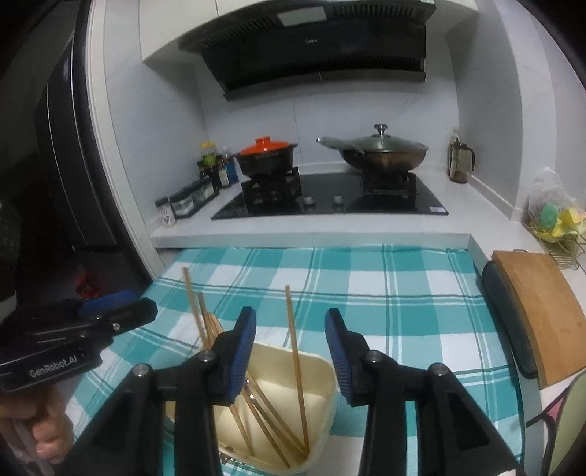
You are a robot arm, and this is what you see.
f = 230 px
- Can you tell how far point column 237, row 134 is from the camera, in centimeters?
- Roughly 99.7 cm.
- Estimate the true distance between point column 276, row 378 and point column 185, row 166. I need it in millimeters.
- About 949 mm, straight-line.
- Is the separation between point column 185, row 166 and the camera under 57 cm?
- no
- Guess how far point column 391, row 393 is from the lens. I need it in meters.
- The camera is 0.063 m from point column 391, row 393.
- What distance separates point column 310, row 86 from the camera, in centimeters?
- 78.9 cm or so.
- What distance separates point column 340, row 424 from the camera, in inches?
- The depth is 9.1 in.
